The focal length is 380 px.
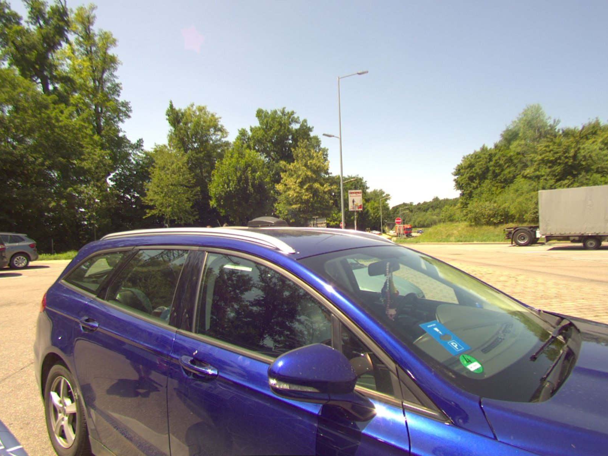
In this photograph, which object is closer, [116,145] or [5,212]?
[5,212]

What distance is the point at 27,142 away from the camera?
79.0 feet

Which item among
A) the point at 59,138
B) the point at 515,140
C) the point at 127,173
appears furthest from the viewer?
the point at 515,140

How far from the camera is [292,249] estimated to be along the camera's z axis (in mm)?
2576

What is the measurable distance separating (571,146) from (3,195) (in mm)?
47771

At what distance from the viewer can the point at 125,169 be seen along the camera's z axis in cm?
3986

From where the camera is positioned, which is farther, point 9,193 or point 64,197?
point 64,197

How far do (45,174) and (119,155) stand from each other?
460 inches

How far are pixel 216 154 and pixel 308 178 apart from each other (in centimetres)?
2908

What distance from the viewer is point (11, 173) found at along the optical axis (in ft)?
81.8

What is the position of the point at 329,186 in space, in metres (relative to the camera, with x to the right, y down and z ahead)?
(1.58, -2.60, 24.39)

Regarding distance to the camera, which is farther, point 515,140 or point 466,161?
point 515,140

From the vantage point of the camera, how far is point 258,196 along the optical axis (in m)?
34.5

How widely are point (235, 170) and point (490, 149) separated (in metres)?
35.1

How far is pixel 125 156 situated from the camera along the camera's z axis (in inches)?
1549

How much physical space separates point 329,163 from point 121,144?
22.8 metres

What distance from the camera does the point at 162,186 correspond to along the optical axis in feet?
102

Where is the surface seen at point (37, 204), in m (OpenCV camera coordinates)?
(-17.09, -1.48, 23.41)

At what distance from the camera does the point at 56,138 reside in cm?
2535

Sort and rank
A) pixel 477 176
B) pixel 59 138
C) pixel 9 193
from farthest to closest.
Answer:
pixel 477 176
pixel 59 138
pixel 9 193

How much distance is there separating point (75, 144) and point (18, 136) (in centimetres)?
476

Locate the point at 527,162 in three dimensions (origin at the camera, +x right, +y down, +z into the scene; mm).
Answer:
(27199, -7798, 47762)

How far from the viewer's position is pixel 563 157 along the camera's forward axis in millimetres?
37386
